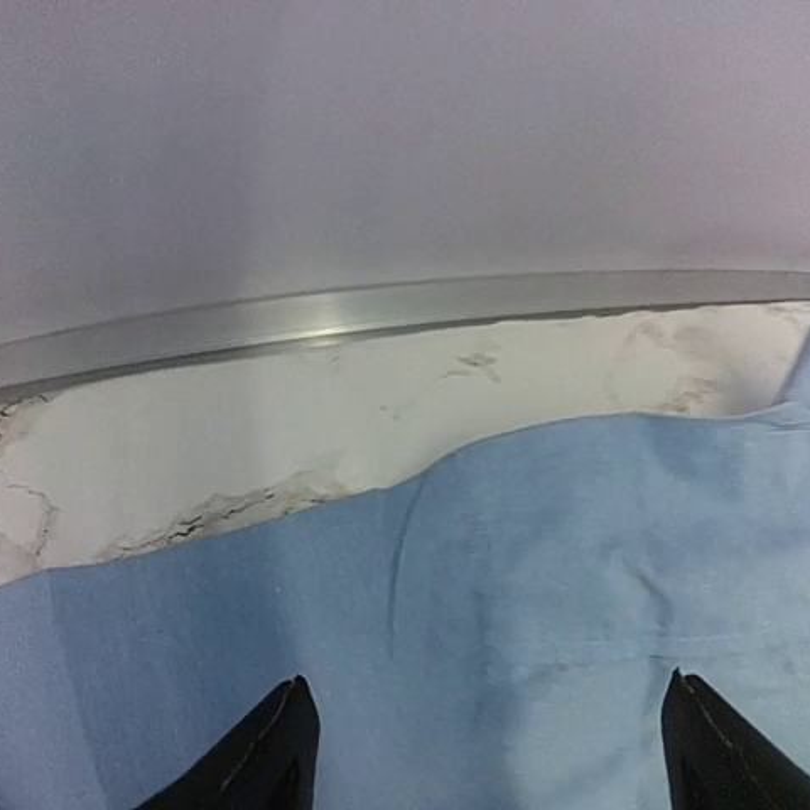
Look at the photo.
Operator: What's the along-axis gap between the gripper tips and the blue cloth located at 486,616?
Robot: 2.6 inches.
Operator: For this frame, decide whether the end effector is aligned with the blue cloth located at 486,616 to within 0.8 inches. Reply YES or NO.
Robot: NO.
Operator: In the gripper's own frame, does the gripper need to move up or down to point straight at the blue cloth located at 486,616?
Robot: Down.
